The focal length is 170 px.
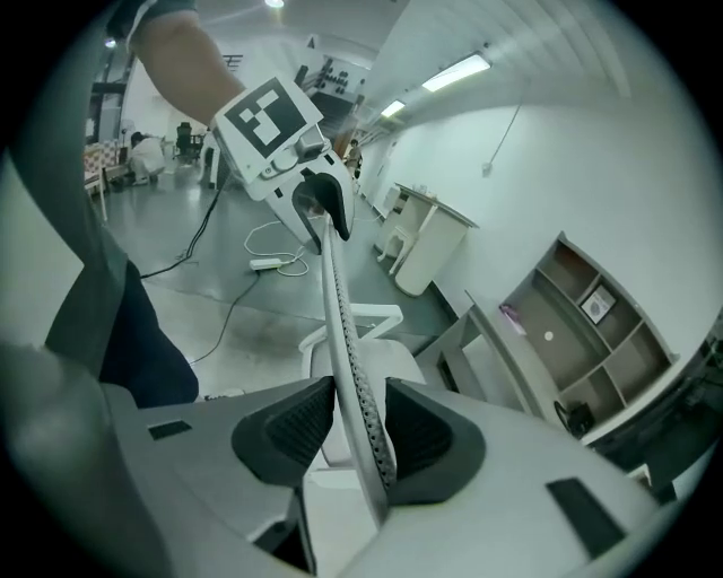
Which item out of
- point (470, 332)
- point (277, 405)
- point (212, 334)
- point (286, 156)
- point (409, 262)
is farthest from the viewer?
point (409, 262)

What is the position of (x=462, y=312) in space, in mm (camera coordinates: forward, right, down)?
(1319, 852, 164)

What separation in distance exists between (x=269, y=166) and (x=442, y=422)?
22.1 centimetres

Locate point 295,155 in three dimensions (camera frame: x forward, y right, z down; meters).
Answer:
(0.132, -0.065, -0.134)

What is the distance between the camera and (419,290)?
1.450 m

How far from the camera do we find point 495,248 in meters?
1.113

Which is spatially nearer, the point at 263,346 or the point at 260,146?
the point at 260,146

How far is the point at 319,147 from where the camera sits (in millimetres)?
132

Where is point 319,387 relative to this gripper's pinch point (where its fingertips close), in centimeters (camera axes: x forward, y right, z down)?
(-1.2, -1.9, 0.5)

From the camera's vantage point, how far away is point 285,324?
0.832 m

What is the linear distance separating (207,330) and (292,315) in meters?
0.500

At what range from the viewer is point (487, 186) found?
120.6cm

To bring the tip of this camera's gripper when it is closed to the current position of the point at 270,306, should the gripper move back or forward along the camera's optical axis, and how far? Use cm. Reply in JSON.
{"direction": "forward", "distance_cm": 69.2}

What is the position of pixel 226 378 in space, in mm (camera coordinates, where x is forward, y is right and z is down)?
(642, -656, 416)

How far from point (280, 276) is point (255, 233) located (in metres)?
0.598

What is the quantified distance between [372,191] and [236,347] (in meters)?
4.962

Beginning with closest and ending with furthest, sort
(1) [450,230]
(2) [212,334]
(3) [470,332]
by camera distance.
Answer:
(2) [212,334] → (3) [470,332] → (1) [450,230]

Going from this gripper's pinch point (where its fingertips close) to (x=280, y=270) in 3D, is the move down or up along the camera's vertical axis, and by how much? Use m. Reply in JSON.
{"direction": "up", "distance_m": 0.195}

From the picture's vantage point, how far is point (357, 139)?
418.3cm

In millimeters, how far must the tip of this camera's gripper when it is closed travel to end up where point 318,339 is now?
504

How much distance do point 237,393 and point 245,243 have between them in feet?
3.250

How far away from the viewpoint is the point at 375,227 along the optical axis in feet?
9.038

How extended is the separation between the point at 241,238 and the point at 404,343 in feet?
4.715

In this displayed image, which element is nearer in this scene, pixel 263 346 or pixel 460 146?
pixel 263 346

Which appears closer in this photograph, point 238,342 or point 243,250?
point 238,342

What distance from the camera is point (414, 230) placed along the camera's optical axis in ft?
4.697

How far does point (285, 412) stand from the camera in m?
0.060
